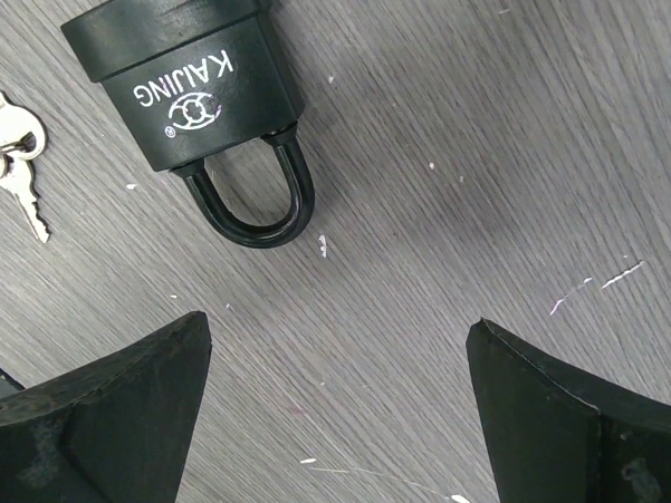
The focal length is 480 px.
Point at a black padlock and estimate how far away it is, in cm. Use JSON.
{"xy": [182, 56], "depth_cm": 13.3}
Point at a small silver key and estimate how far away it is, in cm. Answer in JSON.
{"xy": [15, 183], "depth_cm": 18.5}
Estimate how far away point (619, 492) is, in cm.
6.8
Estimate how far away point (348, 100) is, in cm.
16.1
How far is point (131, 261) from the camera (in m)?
0.200
